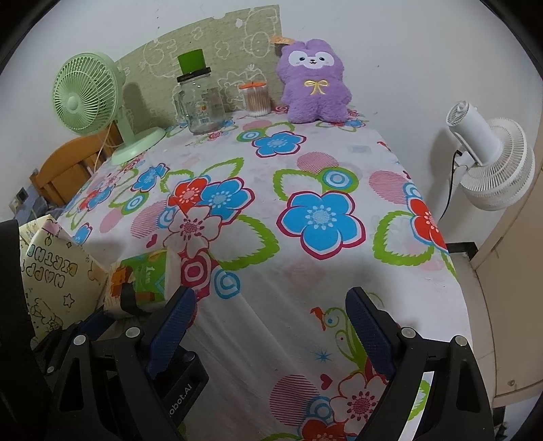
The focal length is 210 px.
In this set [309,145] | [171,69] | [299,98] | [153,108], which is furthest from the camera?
[153,108]

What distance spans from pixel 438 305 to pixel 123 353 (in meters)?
0.198

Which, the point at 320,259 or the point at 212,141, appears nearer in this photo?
the point at 320,259

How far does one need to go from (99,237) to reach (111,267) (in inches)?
4.93

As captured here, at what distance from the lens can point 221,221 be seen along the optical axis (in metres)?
0.208

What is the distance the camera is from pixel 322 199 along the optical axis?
0.209m

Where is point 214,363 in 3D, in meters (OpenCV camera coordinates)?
(-0.038, 0.090, 0.119)

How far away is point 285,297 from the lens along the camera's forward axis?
147 millimetres

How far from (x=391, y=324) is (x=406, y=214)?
5.83 inches

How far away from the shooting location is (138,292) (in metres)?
0.136

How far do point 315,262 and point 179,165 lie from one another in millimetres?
277

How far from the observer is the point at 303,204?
0.208m

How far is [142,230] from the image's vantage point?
22.0 centimetres

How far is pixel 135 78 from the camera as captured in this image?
38.7cm

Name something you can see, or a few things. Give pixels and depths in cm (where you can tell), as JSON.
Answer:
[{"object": "pack", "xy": [142, 277], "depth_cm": 14.3}, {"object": "purple plush toy", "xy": [313, 84], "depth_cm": 31.0}, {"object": "white fan", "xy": [491, 163]}]

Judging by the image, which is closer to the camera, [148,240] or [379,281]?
[379,281]

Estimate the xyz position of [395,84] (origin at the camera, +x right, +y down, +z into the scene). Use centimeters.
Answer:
(32.6, -38.4, 36.4)

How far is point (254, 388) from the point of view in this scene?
106 mm
